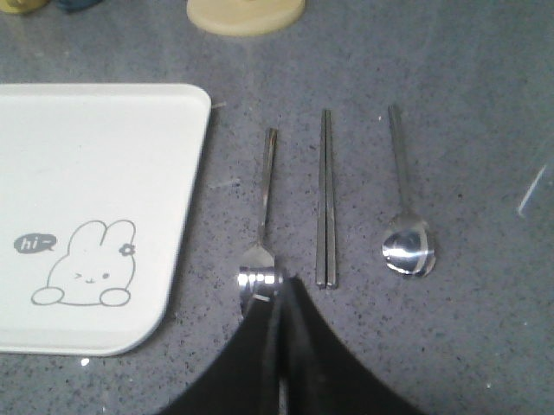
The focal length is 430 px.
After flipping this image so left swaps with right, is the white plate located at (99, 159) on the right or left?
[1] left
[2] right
[2] right
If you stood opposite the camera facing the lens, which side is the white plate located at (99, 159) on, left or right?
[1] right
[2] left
[1] right
